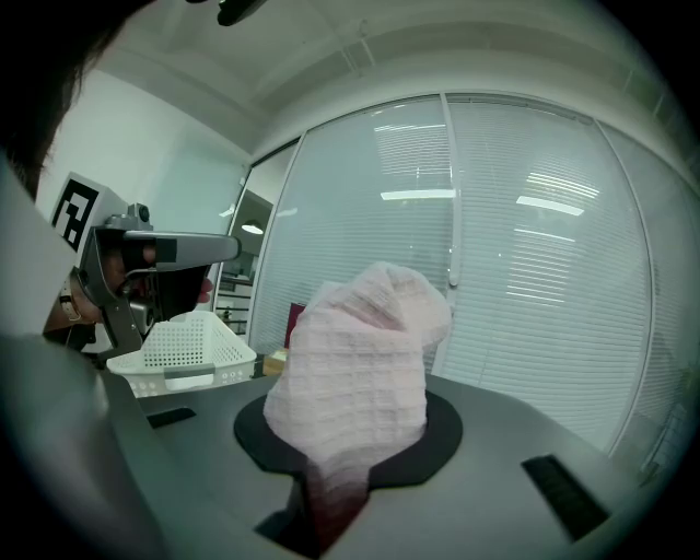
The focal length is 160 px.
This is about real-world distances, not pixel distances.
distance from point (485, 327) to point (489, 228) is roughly 34.7cm
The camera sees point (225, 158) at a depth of 127.2cm.
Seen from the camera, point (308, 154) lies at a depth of 102.2cm.
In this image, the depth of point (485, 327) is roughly 44.0cm.
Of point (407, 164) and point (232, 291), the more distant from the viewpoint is point (232, 291).
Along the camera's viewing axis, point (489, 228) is 47.5cm out.
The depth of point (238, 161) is 140.1cm.
